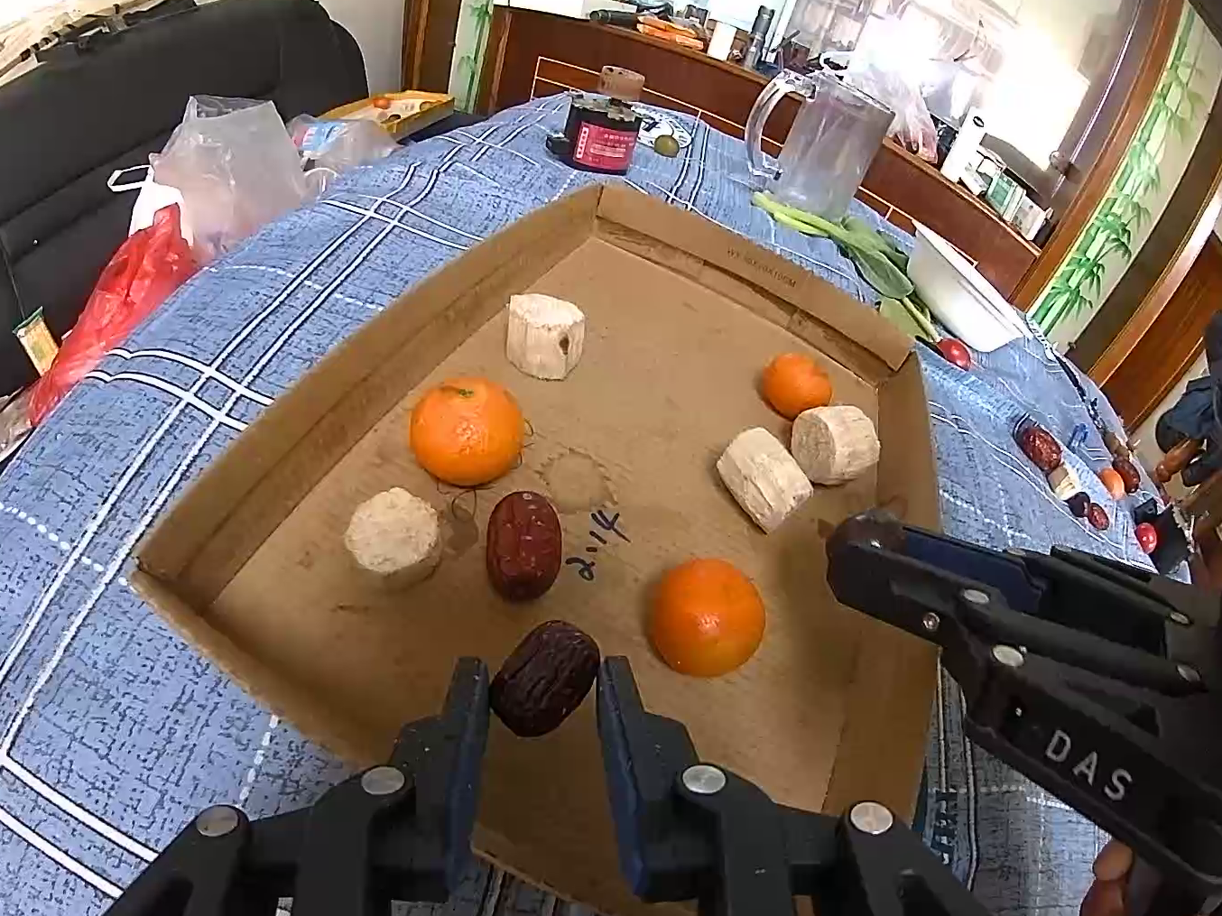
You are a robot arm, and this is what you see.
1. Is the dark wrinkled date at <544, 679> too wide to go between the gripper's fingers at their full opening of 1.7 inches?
no
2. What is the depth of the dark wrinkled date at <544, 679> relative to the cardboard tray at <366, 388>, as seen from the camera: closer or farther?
closer
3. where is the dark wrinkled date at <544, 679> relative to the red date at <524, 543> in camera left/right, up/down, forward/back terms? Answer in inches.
right by 0.2, down by 1.1, back by 1.4
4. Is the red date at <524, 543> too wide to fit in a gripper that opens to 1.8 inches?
no
